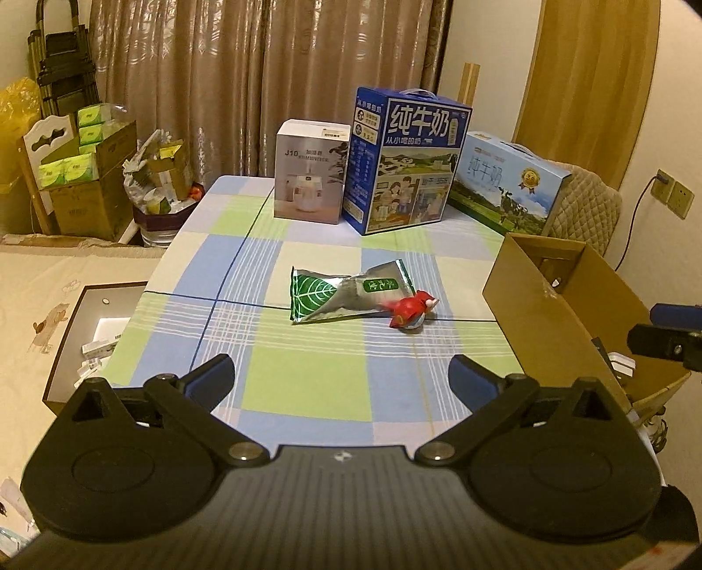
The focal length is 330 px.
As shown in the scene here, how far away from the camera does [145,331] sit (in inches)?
15.42

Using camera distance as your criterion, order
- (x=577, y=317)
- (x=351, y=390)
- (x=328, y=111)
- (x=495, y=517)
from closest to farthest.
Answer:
1. (x=495, y=517)
2. (x=351, y=390)
3. (x=577, y=317)
4. (x=328, y=111)

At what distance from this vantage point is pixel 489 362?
0.427 meters

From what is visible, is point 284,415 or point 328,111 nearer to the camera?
point 284,415

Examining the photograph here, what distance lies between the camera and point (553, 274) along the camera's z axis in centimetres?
53.1

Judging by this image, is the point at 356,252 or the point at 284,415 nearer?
the point at 284,415

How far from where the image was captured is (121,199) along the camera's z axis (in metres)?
1.036

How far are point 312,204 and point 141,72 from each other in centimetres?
147.4

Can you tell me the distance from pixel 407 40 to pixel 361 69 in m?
0.266

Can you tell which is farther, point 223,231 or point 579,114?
point 579,114

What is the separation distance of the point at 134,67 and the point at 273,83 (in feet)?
2.646

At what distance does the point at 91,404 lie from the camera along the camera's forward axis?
0.068 m

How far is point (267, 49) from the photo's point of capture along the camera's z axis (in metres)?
1.200

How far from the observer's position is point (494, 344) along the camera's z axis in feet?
1.499

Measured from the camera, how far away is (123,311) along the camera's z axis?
2.286 ft

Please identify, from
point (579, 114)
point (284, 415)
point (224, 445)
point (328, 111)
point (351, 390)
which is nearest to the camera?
point (224, 445)

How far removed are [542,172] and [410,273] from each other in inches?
15.42

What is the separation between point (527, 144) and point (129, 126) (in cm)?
143.0

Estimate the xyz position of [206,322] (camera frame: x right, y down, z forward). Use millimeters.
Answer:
(-188, 62, 425)

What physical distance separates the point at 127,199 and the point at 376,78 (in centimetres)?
122.0

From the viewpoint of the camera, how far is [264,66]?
1.253 metres

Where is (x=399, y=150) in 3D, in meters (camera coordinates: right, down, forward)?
(0.102, -0.230, 0.553)

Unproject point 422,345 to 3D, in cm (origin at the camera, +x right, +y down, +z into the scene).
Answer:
(11.2, 9.5, 44.3)
